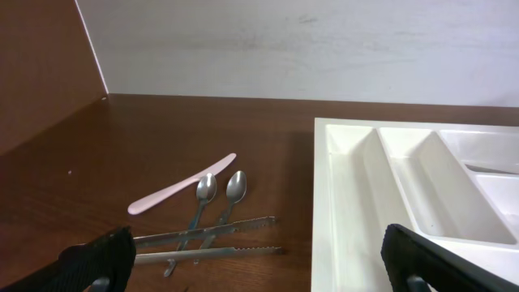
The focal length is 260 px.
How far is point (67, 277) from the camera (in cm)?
6.4
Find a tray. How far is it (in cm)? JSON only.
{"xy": [420, 175], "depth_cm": 37.9}
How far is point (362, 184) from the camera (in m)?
0.370
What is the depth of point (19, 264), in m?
0.282
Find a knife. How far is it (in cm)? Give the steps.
Location: (143, 203)
Edges: (128, 212), (233, 159)
Apparent size = sqrt((233 - 128)^2 + (212 - 159)^2) = 118 px
True size ≈ 16.5 cm
Depth = focal length * true size / apparent size = 260 * 16.5 / 118 = 36.4 cm
